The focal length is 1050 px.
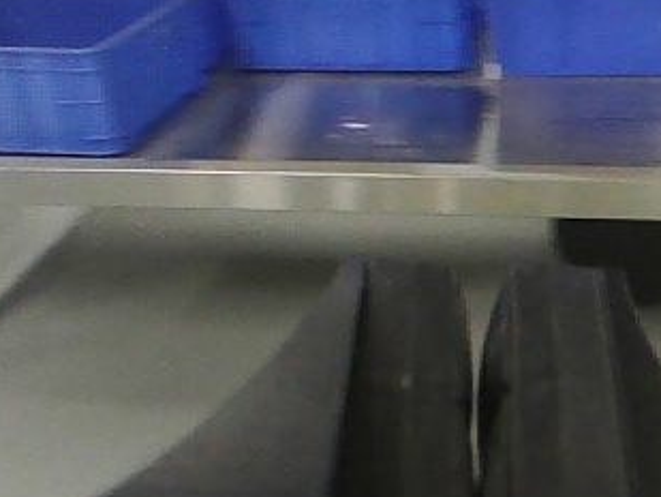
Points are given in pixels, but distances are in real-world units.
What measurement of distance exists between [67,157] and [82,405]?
1.756 ft

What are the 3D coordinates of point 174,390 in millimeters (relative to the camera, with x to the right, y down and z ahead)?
(-255, 231, 1856)

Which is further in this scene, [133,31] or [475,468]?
[133,31]

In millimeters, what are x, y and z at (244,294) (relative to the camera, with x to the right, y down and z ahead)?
(-158, 84, 2055)

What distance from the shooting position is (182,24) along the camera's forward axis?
60.50 inches

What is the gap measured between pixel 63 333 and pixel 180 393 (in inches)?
13.28

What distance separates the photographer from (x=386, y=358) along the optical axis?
9.4 cm

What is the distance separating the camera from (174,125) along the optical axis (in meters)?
1.51

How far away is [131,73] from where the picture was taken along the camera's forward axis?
142.7 centimetres

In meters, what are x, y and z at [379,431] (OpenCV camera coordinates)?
(0.004, 0.014, 0.086)

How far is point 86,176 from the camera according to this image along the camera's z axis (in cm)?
142.0

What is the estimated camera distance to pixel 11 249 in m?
2.33

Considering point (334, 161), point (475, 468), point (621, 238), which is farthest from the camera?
point (621, 238)

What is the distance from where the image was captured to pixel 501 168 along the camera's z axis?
1317 millimetres

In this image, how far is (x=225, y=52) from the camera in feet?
5.75

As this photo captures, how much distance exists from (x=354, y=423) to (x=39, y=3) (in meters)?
1.75

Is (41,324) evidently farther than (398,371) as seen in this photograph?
Yes

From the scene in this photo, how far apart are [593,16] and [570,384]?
55.07 inches

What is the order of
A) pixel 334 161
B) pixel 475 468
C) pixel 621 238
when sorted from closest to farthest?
pixel 475 468 → pixel 334 161 → pixel 621 238

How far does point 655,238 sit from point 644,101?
46.7cm

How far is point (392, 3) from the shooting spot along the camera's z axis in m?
1.50

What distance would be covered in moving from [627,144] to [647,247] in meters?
0.54

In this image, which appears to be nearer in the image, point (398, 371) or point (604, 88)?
point (398, 371)
